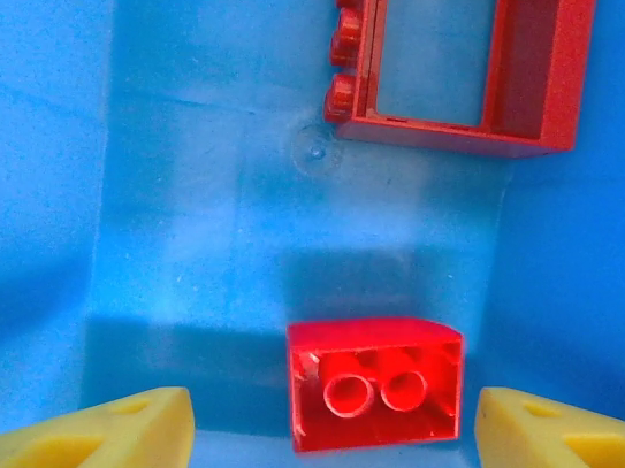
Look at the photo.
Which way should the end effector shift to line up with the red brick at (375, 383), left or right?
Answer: right
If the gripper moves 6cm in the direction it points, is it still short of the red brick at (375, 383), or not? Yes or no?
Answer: no
